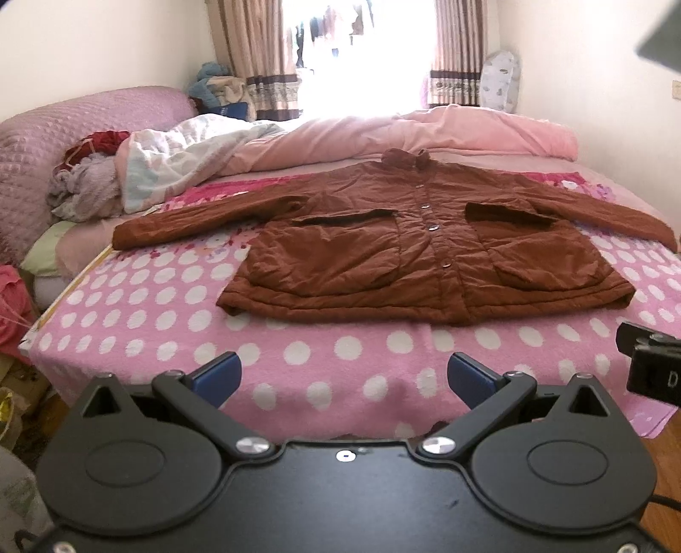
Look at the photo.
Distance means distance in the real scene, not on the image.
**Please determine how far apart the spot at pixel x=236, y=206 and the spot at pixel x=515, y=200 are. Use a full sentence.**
The distance of the spot at pixel x=236, y=206 from the spot at pixel x=515, y=200 is about 570 mm.

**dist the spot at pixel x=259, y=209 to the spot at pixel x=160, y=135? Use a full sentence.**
The real-world distance between the spot at pixel x=259, y=209 and the spot at pixel x=160, y=135 is approximately 886 mm.

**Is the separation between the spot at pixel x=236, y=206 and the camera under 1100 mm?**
Yes.

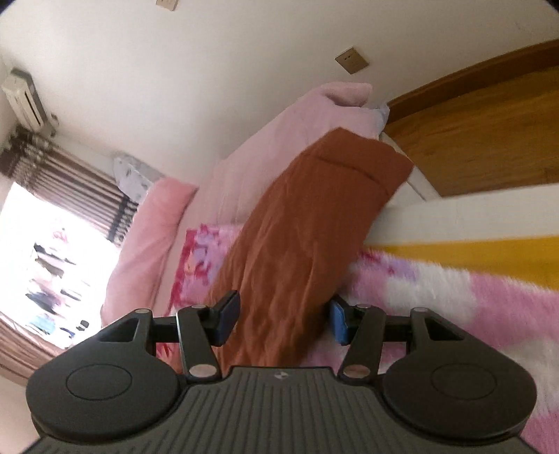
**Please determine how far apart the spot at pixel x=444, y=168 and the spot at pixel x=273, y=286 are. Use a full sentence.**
The distance of the spot at pixel x=444, y=168 from the spot at pixel x=273, y=286 is about 701 mm.

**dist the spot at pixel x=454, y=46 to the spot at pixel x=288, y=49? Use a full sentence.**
The real-world distance between the spot at pixel x=454, y=46 and the spot at pixel x=288, y=49 is approximately 550 mm.

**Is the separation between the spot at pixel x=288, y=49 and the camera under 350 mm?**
No.

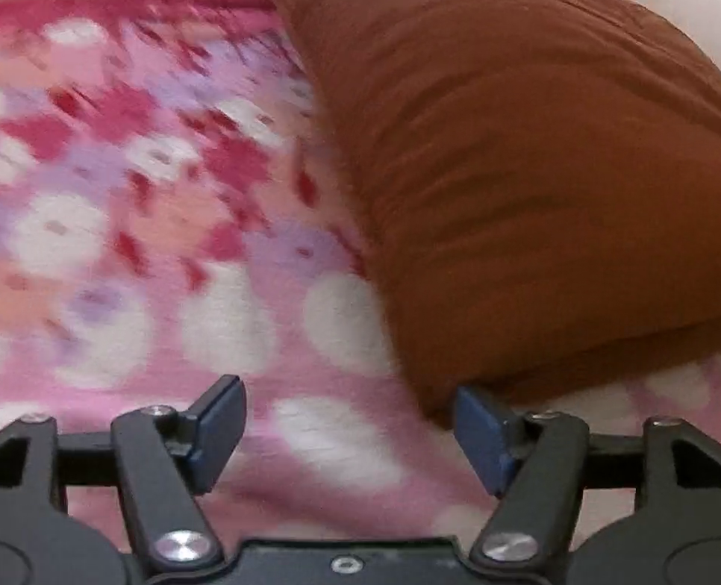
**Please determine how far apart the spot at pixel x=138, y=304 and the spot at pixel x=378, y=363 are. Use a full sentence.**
The distance of the spot at pixel x=138, y=304 from the spot at pixel x=378, y=363 is about 91 mm.

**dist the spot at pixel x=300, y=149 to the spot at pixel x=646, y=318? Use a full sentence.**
The real-world distance between the spot at pixel x=300, y=149 and the spot at pixel x=646, y=318 is approximately 201 mm.

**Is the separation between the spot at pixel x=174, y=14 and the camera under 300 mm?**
No.

